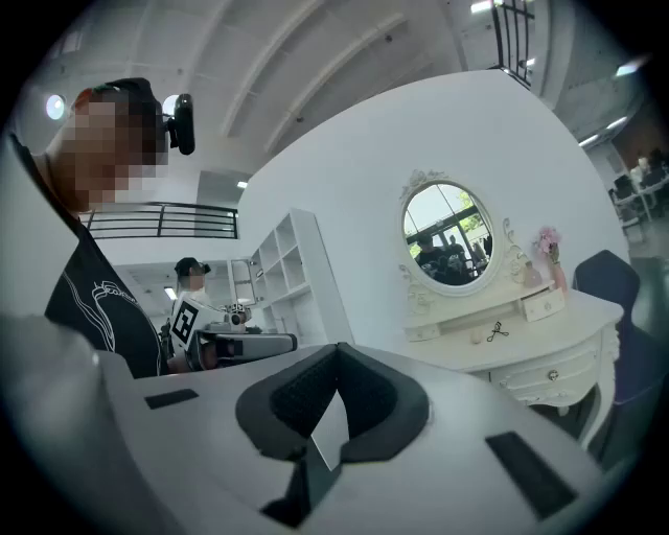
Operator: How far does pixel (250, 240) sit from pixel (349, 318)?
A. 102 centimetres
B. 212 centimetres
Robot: B.
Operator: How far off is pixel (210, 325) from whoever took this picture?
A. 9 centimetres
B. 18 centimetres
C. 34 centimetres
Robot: B.
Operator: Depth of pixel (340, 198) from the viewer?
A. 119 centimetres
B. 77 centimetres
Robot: A.
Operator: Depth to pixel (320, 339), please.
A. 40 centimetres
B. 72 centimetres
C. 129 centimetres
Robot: C.
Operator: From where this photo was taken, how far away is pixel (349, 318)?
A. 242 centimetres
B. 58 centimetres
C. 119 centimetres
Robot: C.
